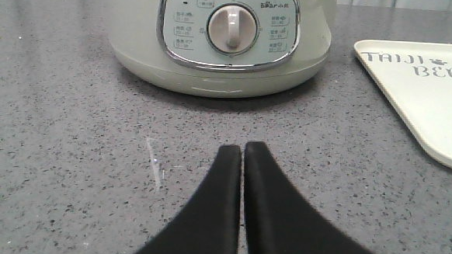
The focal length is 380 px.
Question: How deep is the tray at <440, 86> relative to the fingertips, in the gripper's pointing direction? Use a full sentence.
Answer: Along the tool axis, the tray at <440, 86> sits beyond the tool tip by 0.291 m.

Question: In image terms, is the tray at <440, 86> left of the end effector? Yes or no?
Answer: no

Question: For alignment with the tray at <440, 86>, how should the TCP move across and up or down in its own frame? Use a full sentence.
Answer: The in-plane displacement from the gripper axis to the tray at <440, 86> amounts to 0.228 m to the right and 0.102 m down.

